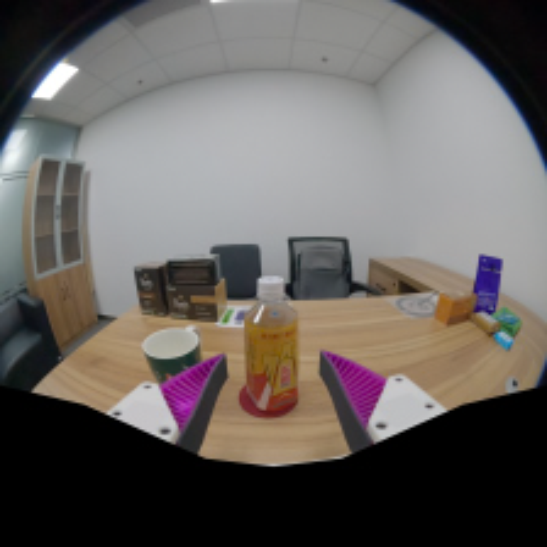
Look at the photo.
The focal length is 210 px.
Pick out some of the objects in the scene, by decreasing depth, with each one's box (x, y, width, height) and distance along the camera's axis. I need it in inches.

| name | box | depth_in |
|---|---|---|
| black office chair | [210, 244, 51, 56] | 57.2 |
| black office chair | [286, 237, 95, 63] | 50.0 |
| wooden cabinet | [369, 259, 61, 36] | 44.0 |
| black box | [166, 278, 61, 44] | 20.9 |
| black box | [134, 261, 34, 54] | 20.7 |
| black box | [166, 254, 56, 32] | 20.2 |
| green mug | [142, 325, 61, 58] | 11.9 |
| red round coaster | [239, 386, 56, 32] | 10.4 |
| plastic drink bottle | [244, 276, 54, 137] | 8.7 |

